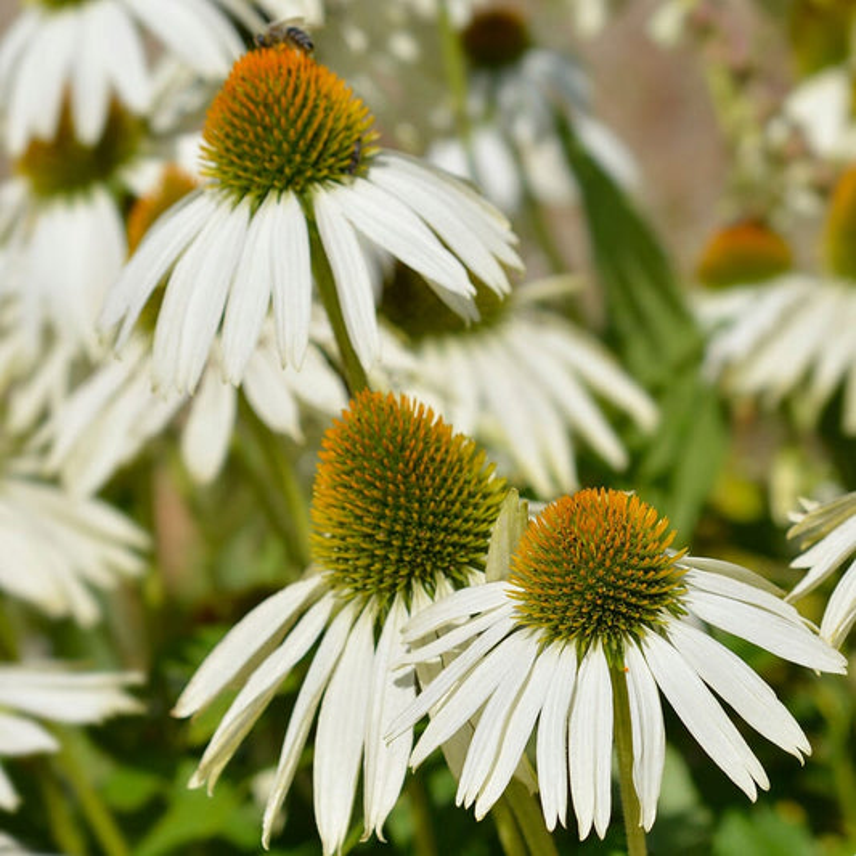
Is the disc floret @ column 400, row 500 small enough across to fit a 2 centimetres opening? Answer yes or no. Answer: no
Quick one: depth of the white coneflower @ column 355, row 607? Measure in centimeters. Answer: 35.2 centimetres
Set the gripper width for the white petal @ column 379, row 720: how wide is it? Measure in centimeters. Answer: 0.7 centimetres
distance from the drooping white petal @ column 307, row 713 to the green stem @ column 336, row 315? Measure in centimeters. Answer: 7.5 centimetres
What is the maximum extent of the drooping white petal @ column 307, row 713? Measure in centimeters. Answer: 4.3 centimetres
